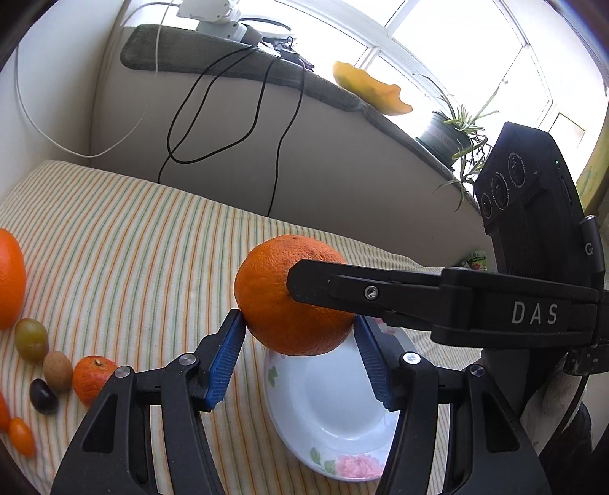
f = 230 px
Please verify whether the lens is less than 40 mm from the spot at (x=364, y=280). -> Nope.
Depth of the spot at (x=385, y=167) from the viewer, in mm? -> 435 mm.
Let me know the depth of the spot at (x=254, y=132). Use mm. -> 338 mm.
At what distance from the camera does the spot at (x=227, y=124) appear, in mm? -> 316 mm.
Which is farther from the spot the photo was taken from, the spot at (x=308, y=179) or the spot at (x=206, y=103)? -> The spot at (x=308, y=179).
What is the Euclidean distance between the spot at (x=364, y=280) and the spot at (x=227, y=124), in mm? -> 348 mm.
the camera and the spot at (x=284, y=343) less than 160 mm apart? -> Yep.
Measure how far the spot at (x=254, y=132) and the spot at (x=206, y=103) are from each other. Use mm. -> 94 mm.
